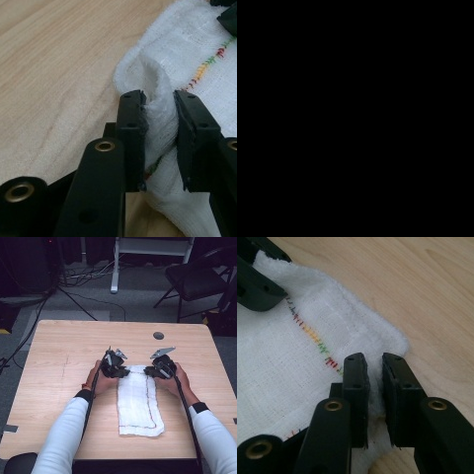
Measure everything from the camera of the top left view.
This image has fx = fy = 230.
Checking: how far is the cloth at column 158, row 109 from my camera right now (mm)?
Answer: 92 mm
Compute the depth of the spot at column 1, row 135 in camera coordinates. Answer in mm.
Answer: 114 mm
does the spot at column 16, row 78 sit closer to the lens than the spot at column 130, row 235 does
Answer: No
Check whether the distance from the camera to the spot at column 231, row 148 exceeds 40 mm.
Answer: Yes
